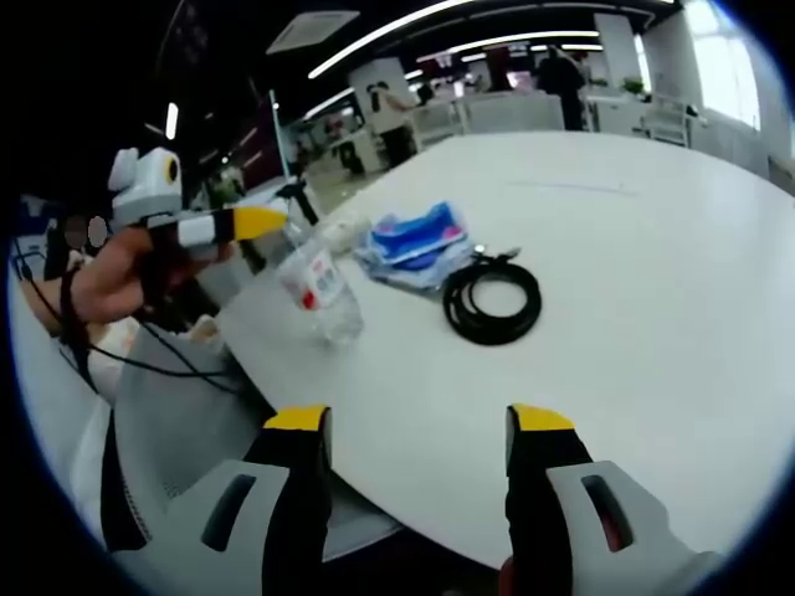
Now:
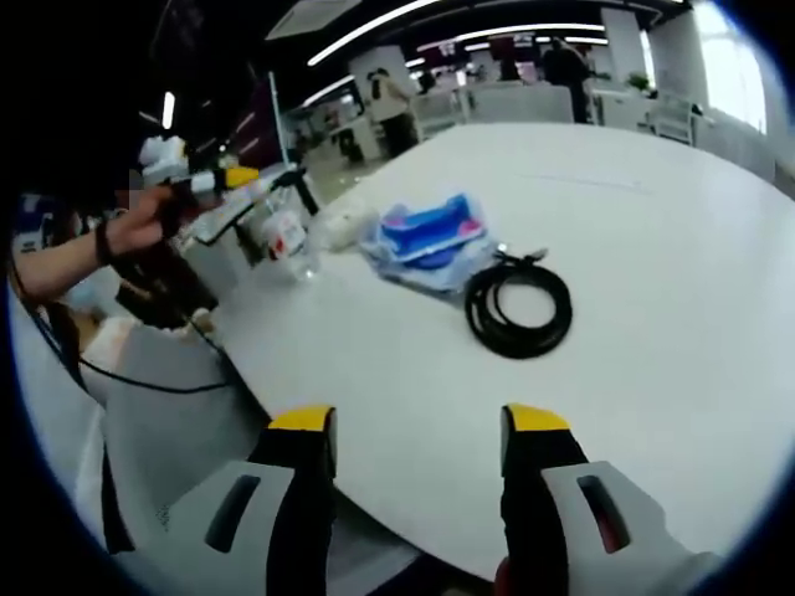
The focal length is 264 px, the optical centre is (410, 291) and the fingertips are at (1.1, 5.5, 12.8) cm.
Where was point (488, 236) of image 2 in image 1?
[468, 239]
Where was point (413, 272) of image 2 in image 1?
[400, 273]
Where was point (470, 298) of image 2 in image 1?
[448, 294]
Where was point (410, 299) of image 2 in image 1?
[396, 297]
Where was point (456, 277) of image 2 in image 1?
[436, 276]
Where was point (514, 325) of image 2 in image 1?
[486, 316]
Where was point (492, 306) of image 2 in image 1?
[467, 300]
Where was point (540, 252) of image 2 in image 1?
[514, 251]
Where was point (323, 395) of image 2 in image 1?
[319, 386]
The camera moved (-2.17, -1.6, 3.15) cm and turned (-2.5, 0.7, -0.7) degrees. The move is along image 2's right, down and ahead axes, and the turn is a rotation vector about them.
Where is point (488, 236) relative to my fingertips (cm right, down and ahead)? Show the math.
Same point in image 1: (468, 239)
Lens distortion: too large to triangulate
Depth ~ 32.1 cm
Right of the camera ~ 10.0 cm
Down from the camera ~ -7.0 cm
Offset = (right, down, depth) - fingertips = (10.0, -7.0, 32.1) - (1.1, 5.5, 12.8) = (8.9, -12.5, 19.3) cm
If I closed now, would that point be between the fingertips? no
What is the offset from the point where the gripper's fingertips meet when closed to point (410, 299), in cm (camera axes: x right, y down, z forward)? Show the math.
Same point in image 1: (396, 297)
Lens distortion: small
With the camera's turn undone = (396, 297) rotated by (2.5, -0.7, 0.7) degrees = (393, 285)
Shift in x = 393 - 410 = -17 px
Pixels from centre = 393 - 410 = -17 px
Depth = (focal length * move right - pixels from centre * move ahead) / shift = (264 * (-2.17) - (-17) * 3.15) / (-17) = (-572.88 - (-53.55)) / (-17) = -519.33 / (-17) = 30.5 cm
Right of the camera = (x - centre x) * depth / focal length = (410 - 410) * 30.5 / 264 = 0.0 cm
Down from the camera = (y - centre y) * depth / focal length = (299 - 291) * 30.5 / 264 = 0.9 cm
Offset = (right, down, depth) - fingertips = (0.0, 0.9, 30.5) - (1.1, 5.5, 12.8) = (-1.1, -4.6, 17.7) cm
If I closed now, would that point be between the fingertips? no
